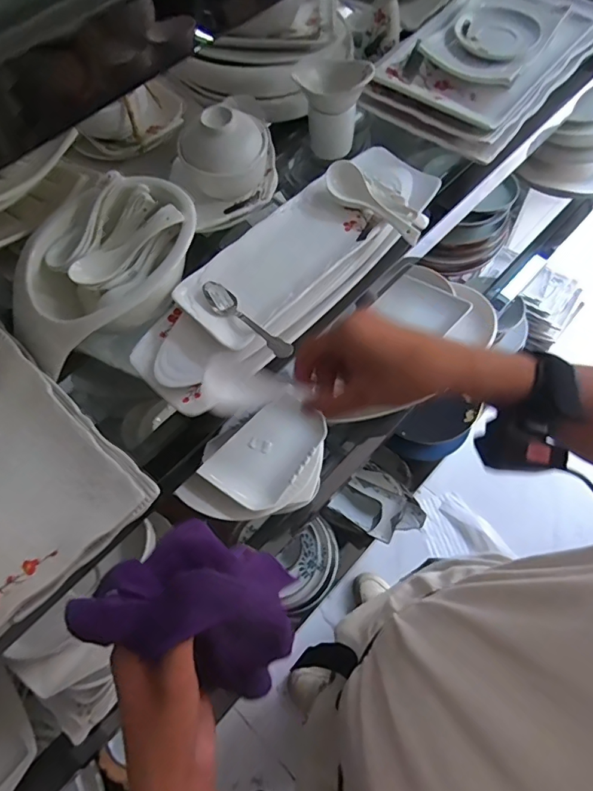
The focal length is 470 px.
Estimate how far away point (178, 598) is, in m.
0.300
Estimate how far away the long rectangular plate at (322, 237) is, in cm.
59.1
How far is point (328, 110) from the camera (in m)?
0.626
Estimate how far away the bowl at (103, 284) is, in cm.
55.0
